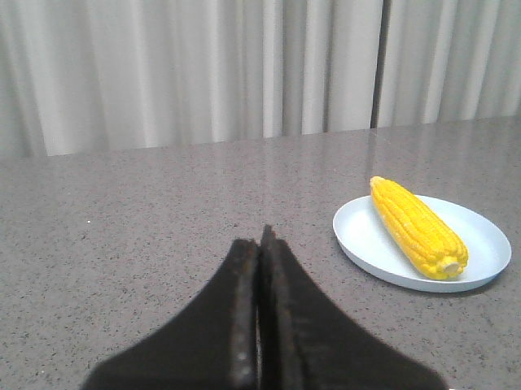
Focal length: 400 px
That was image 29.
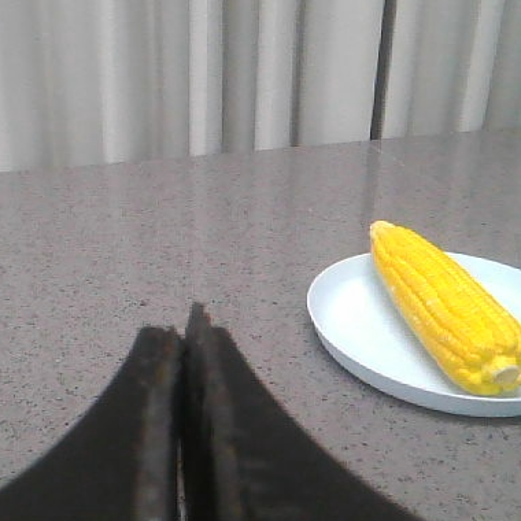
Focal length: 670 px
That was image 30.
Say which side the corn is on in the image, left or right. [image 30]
Right
